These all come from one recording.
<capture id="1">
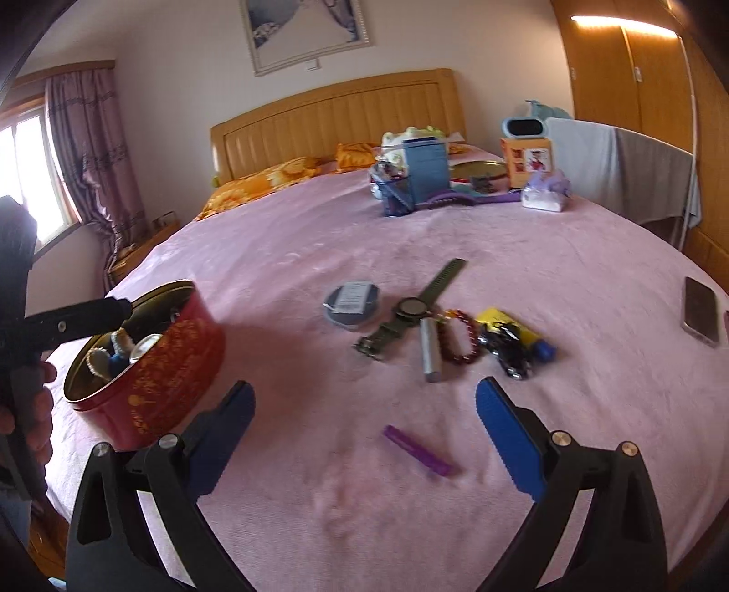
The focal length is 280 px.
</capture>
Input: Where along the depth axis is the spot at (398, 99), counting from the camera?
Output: 146 centimetres
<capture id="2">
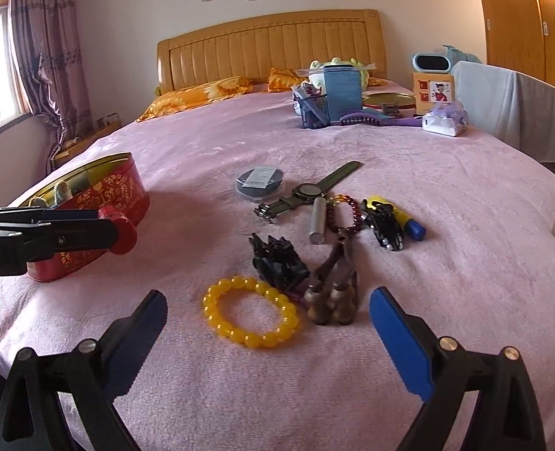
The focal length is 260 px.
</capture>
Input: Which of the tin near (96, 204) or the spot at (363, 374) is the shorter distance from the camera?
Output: the spot at (363, 374)
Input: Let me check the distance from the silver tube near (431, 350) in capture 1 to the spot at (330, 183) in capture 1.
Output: 104 centimetres
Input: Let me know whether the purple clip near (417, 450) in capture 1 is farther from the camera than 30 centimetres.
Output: no
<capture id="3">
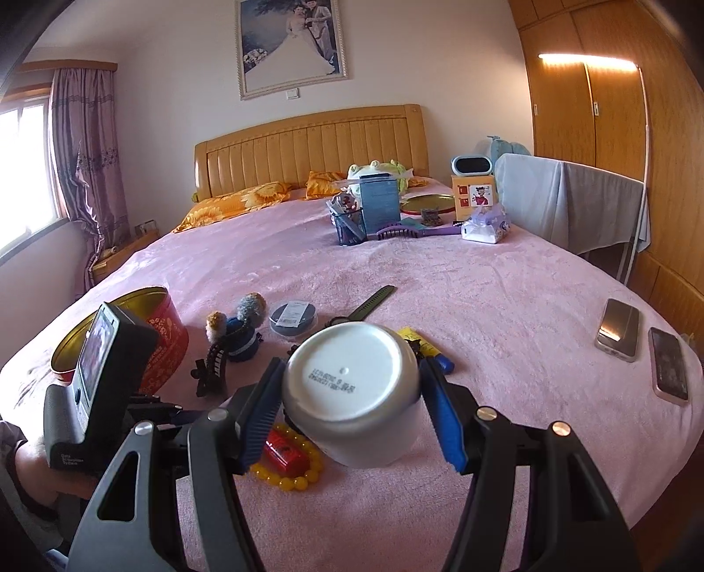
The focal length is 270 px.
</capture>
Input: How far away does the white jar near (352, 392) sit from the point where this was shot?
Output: 10 centimetres
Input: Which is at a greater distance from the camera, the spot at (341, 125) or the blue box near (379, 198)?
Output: the spot at (341, 125)
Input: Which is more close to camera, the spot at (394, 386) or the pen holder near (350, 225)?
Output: the spot at (394, 386)
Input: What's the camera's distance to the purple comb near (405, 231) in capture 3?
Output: 74 centimetres
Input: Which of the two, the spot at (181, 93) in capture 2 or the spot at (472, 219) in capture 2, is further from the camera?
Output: the spot at (181, 93) in capture 2
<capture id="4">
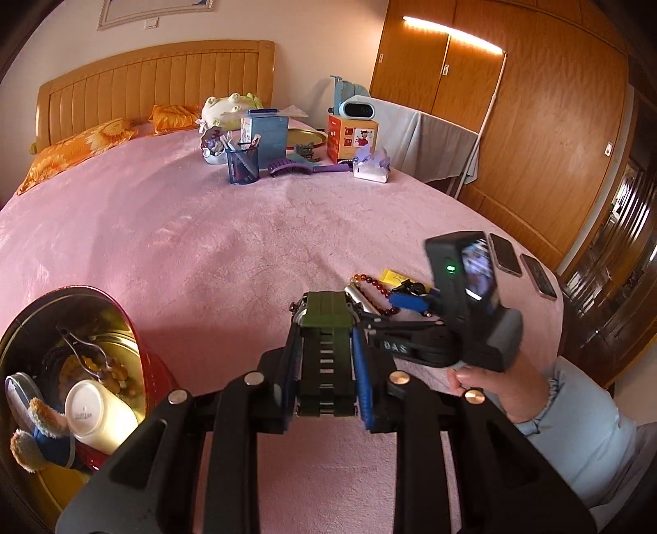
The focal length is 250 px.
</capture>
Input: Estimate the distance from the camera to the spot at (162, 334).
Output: 23 centimetres
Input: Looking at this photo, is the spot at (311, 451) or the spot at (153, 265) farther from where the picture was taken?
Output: the spot at (153, 265)
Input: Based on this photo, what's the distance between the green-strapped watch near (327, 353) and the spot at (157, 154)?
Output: 95 centimetres
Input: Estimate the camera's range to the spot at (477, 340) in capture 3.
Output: 32 centimetres
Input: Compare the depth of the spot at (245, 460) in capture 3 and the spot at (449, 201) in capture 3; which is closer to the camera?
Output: the spot at (245, 460) in capture 3
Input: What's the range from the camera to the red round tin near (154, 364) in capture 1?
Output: 21 centimetres
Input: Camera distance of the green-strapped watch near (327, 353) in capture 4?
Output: 11 centimetres
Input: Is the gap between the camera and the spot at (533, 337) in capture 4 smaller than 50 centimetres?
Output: yes
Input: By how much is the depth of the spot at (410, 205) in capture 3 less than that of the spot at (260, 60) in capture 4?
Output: 26 centimetres
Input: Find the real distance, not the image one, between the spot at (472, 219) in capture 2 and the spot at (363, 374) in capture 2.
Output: 24 centimetres
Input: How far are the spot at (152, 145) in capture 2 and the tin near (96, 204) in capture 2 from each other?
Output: 59 centimetres
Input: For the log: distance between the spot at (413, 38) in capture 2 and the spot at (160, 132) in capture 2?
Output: 194 centimetres
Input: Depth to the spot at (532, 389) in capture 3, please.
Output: 23 centimetres
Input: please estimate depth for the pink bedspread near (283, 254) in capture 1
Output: 55 centimetres
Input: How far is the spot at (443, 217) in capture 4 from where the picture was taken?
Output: 58 centimetres
